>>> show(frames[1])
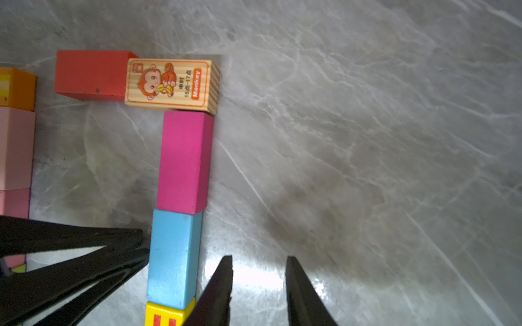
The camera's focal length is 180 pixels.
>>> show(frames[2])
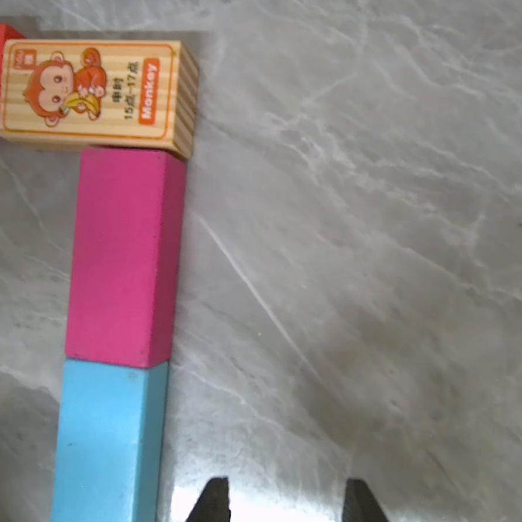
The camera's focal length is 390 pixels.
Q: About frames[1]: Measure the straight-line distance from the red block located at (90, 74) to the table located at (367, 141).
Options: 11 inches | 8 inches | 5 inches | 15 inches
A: 8 inches
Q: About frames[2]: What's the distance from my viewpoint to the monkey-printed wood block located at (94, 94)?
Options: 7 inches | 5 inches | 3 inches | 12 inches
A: 5 inches
